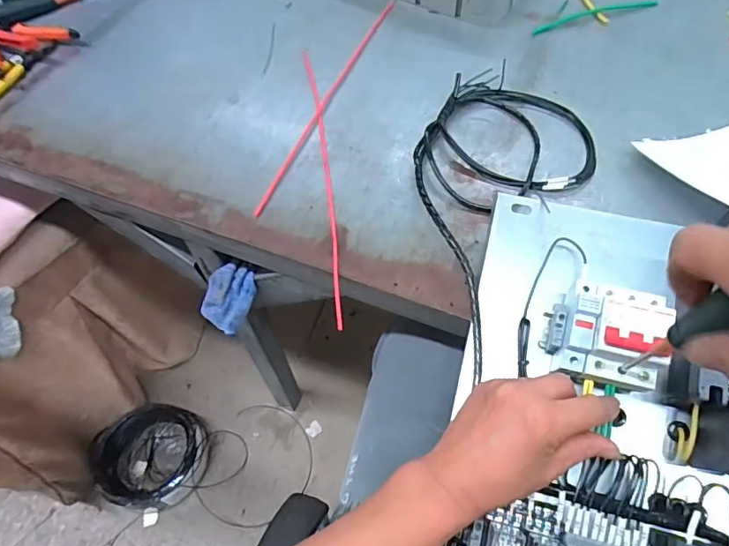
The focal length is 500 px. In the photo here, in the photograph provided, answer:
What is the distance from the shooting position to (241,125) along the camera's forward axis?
62.6 cm

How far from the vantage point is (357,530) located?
33.0cm

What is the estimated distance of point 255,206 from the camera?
55.3cm

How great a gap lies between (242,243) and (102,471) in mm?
679

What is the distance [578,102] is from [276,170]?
38.8cm

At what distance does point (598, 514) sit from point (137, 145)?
607 millimetres

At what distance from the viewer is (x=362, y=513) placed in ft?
1.11

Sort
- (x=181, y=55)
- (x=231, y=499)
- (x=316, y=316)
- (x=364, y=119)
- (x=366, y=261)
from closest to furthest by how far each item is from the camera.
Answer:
(x=366, y=261) → (x=364, y=119) → (x=181, y=55) → (x=231, y=499) → (x=316, y=316)

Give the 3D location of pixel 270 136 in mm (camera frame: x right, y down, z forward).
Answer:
(-112, -164, 613)

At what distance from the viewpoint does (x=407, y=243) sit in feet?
1.70

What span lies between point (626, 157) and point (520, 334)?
0.28 meters

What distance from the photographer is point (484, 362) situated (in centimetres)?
43.8

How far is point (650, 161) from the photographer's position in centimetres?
56.3

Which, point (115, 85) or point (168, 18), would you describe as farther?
point (168, 18)

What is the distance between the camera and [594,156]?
57.8 centimetres

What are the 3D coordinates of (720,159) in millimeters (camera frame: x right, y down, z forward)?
(414, -132, 564)

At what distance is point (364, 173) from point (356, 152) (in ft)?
0.12

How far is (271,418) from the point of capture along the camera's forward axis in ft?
3.39

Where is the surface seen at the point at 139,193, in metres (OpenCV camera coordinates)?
(-0.242, -0.086, 0.560)

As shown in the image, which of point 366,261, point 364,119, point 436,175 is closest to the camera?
point 366,261

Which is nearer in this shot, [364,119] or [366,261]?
[366,261]

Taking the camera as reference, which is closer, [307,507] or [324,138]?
[307,507]

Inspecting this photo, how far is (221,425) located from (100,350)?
0.912 ft
